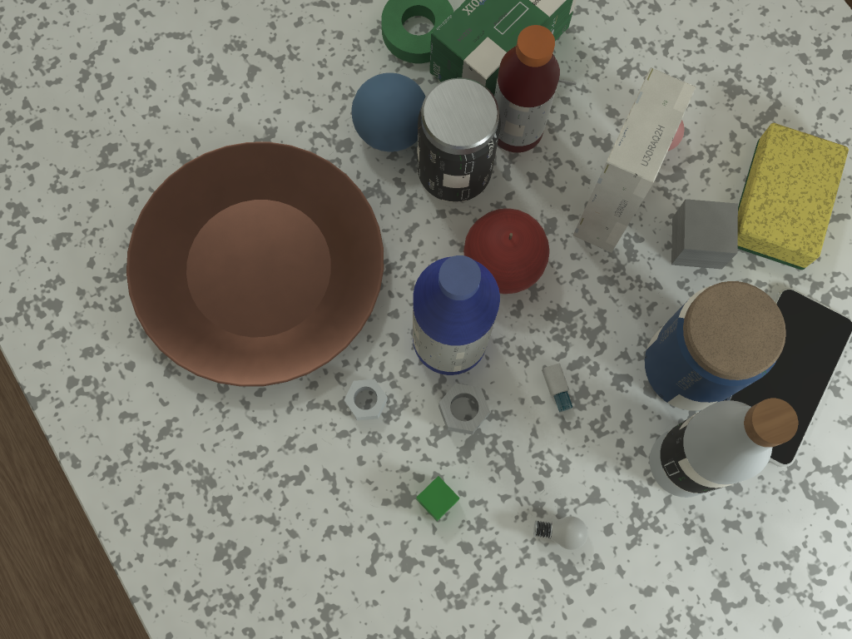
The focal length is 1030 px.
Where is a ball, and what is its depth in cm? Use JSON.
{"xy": [388, 111], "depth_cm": 89.8}
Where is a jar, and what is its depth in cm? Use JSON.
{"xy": [458, 139], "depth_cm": 83.5}
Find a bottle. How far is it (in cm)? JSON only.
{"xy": [453, 314], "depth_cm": 75.7}
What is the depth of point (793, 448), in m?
0.887
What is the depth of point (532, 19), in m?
0.916
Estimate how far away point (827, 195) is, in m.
0.915
